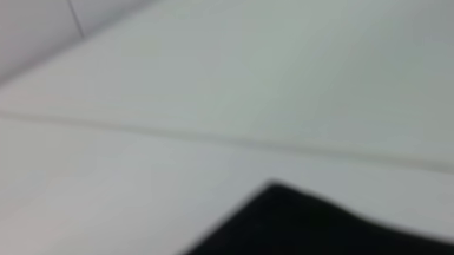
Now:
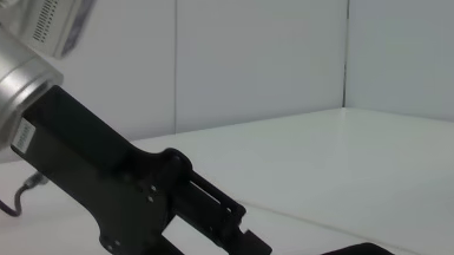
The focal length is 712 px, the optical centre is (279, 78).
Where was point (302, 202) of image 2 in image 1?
[219, 104]
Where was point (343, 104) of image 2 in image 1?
out of view
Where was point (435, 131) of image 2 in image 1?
out of view
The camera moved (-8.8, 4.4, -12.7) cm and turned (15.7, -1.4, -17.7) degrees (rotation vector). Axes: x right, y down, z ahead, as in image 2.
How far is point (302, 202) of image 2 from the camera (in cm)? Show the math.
Same point in image 1: (219, 104)
Lens distortion: small
Without the rotation = (219, 104) rotated by (-15.7, 1.4, 17.7) degrees = (198, 285)
Parallax in x = 198 - 302 = -104 px
Pixels from centre = 198 - 279 = -81 px
Depth = (focal length * move right - pixels from centre * move ahead) / parallax = (712 * (-8.8) - (-81) * (-12.7)) / (-104) = (-6265.6 - 1028.7) / (-104) = -7294.3 / (-104) = 70.1 cm
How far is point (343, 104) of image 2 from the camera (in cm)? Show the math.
Same point in image 1: out of view, so can't triangulate
Depth ~ 133.0 cm
